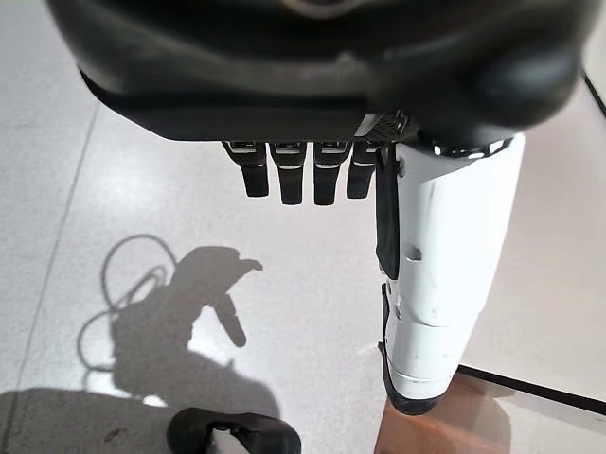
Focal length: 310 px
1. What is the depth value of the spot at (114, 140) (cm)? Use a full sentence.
Measured from the camera, the spot at (114, 140) is 51.1 centimeters away.
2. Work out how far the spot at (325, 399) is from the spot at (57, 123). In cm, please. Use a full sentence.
In the real scene, the spot at (325, 399) and the spot at (57, 123) are separated by 62.0 centimeters, point to point.
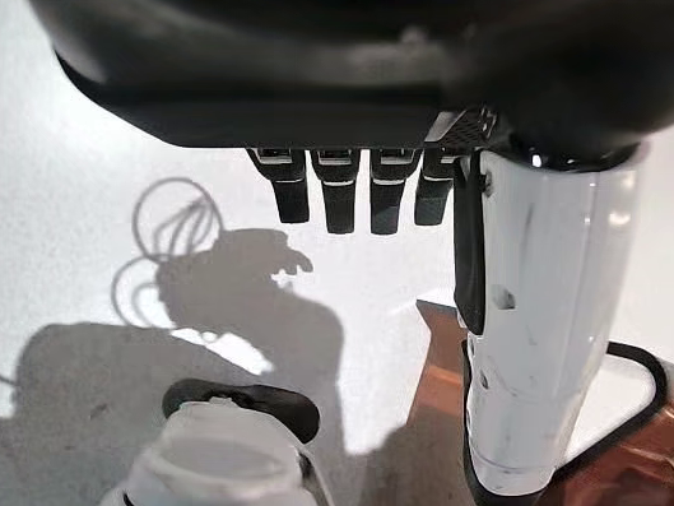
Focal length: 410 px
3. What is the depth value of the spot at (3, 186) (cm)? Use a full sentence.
Measured from the camera, the spot at (3, 186) is 49.3 centimeters away.
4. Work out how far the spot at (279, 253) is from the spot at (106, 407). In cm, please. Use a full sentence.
In the real scene, the spot at (279, 253) and the spot at (106, 407) are separated by 26.6 centimeters, point to point.
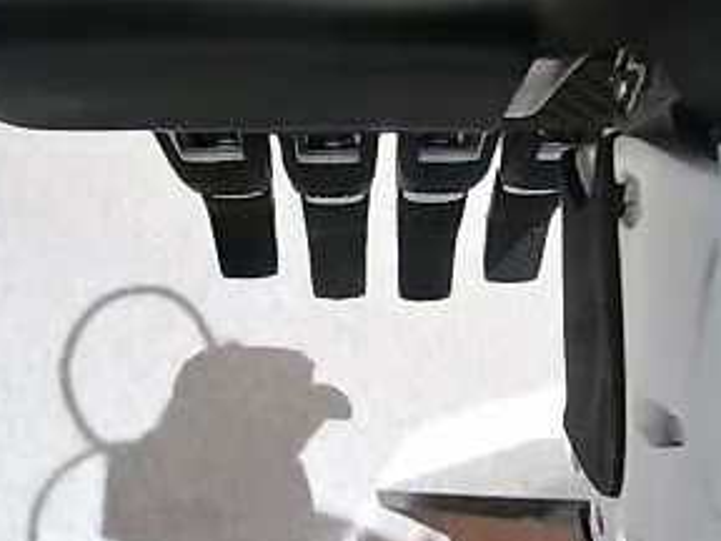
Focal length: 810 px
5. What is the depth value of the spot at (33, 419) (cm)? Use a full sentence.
Measured from the camera, the spot at (33, 419) is 47.7 centimeters away.
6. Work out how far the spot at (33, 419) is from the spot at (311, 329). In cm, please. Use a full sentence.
In the real scene, the spot at (33, 419) and the spot at (311, 329) are separated by 17.6 centimeters, point to point.
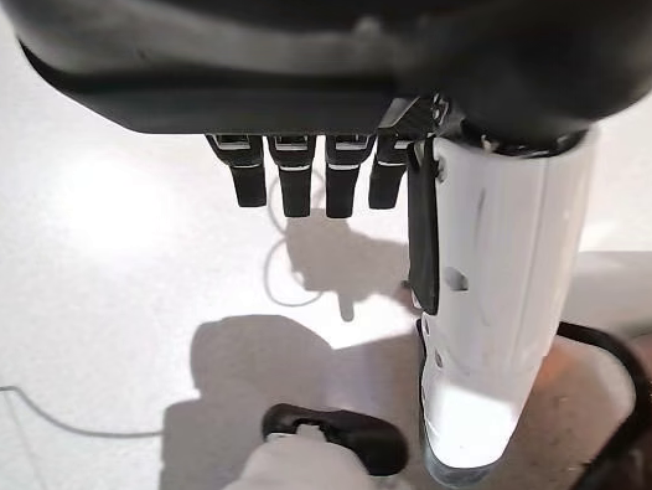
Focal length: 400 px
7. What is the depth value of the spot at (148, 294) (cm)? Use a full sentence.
Measured from the camera, the spot at (148, 294) is 54.6 centimeters away.
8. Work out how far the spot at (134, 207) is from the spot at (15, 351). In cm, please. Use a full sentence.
In the real scene, the spot at (134, 207) and the spot at (15, 351) are separated by 24.0 centimeters, point to point.
